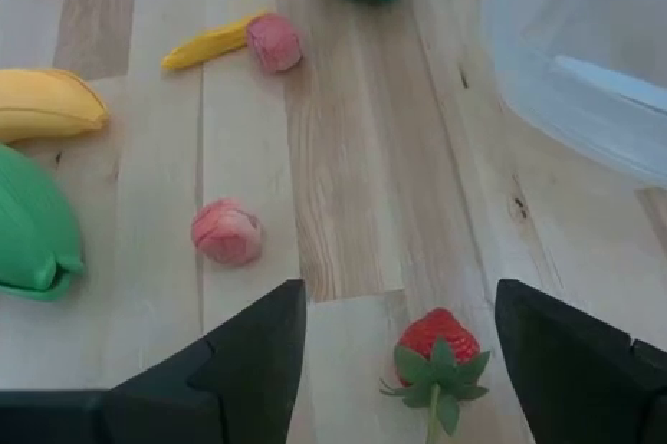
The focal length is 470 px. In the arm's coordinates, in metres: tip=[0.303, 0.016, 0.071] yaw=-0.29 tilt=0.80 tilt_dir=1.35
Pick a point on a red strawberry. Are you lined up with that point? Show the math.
Red strawberry: pixel (439, 351)
Where the gripper would land if it went straight down: (401, 343)
Gap right in the image ≈ 0.012 m
Gap up in the image ≈ -0.003 m
Image right, in the arm's axes = (cos(yaw), sin(yaw)) = (cos(-0.29), sin(-0.29)) = (0.958, -0.286)
Image up, in the arm's axes = (-sin(yaw), cos(yaw)) = (0.286, 0.958)
Move = gap right × image right + gap up × image up = 0.012 × (0.958, -0.286) + (-0.003) × (0.286, 0.958) = (0.011, -0.006) m
New position = tip + move = (0.303, 0.016) + (0.011, -0.006) = (0.314, 0.010) m
Length of the move = √(0.011² + (-0.006)²) = 0.013 m
Lined up (within 0.02 m)? 0.013 < 0.02, so yes
